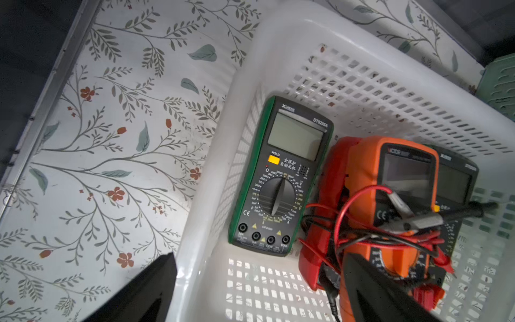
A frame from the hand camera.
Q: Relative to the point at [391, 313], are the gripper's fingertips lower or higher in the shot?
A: In the shot, the gripper's fingertips appear higher than the point at [391, 313].
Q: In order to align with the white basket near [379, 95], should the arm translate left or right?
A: Right, as far as I can tell.
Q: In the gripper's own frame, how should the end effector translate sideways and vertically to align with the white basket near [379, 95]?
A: Move the gripper 11.3 cm to the right and 6.3 cm up.
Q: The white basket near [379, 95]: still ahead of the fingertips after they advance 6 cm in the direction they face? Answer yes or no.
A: yes
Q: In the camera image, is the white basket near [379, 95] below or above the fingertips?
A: In the camera image, the white basket near [379, 95] is above the fingertips.
